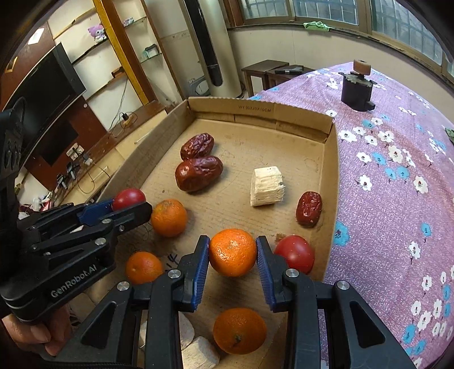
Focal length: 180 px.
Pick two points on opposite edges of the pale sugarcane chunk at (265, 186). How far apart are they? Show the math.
Physical size ≈ 3.1 cm
Opposite edges: (263, 167), (268, 204)
Size in pixels = √((268 − 263)² + (204 − 167)²) = 37 px
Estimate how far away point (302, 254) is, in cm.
10.7
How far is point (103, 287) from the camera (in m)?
0.129
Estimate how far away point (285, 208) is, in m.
0.154
